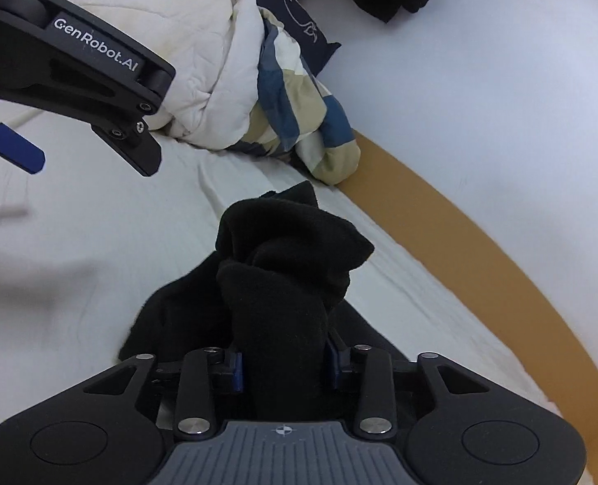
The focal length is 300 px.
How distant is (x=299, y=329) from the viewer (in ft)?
0.35

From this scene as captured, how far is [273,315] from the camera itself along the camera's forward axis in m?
0.11

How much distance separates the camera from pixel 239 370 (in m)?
0.09

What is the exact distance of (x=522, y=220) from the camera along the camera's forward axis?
0.81 metres

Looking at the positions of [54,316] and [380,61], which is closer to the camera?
[54,316]

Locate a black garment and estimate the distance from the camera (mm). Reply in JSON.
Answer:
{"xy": [290, 264], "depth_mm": 116}

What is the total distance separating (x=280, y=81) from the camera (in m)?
0.63

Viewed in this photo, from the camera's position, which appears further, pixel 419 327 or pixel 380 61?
pixel 380 61

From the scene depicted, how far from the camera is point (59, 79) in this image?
8.0cm

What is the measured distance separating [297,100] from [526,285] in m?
0.85

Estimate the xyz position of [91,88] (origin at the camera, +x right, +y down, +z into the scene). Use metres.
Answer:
(-0.082, -0.064, 0.092)

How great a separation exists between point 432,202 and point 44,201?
985 mm

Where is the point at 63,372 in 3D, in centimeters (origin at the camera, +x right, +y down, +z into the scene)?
(-14.8, 8.0, 13.9)

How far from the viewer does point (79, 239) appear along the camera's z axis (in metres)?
0.23

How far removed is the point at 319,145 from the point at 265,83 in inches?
13.88

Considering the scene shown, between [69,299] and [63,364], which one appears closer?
[63,364]

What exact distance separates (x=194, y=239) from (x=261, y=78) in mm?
452

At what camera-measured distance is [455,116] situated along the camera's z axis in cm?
90.4
